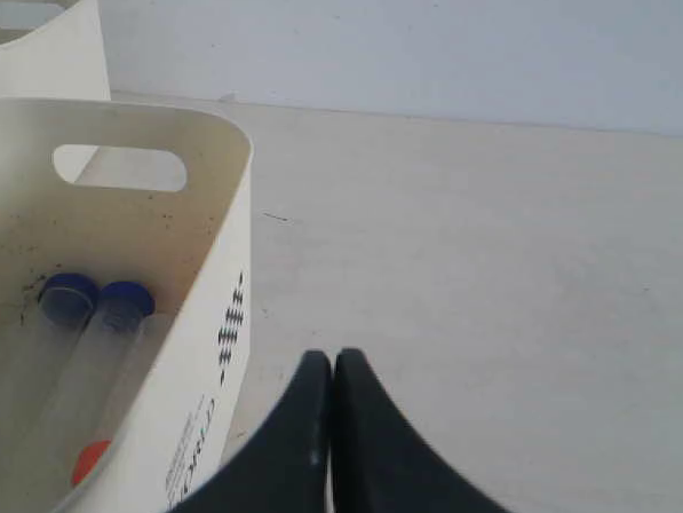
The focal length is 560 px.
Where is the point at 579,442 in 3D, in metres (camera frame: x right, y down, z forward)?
(0.130, 0.102, 0.316)

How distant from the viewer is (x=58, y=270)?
14.36 inches

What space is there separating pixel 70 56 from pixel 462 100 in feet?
1.31

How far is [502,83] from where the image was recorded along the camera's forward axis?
61.6cm

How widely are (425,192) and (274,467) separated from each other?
463 mm

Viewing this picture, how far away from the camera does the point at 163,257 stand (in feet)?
1.16

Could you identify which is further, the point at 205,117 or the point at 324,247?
the point at 324,247

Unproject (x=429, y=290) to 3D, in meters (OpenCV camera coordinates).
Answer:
(0.064, 0.025, 0.412)

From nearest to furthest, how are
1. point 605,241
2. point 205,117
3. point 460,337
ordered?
point 205,117, point 460,337, point 605,241

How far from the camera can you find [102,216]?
1.121 ft

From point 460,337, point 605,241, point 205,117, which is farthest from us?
point 605,241

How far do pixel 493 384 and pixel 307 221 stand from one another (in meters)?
0.21

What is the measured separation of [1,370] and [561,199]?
45.6cm

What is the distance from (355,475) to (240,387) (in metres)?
0.27

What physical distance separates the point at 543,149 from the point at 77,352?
484 millimetres

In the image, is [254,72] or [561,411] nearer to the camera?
[561,411]

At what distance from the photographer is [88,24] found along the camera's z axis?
19.63 inches

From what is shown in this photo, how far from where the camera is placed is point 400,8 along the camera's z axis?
582 millimetres

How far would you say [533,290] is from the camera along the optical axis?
16.40 inches

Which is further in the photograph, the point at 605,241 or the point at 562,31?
the point at 562,31

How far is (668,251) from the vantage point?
0.46 meters

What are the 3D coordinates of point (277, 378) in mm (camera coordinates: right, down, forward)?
(-39, 73, 342)

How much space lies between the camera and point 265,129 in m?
0.61
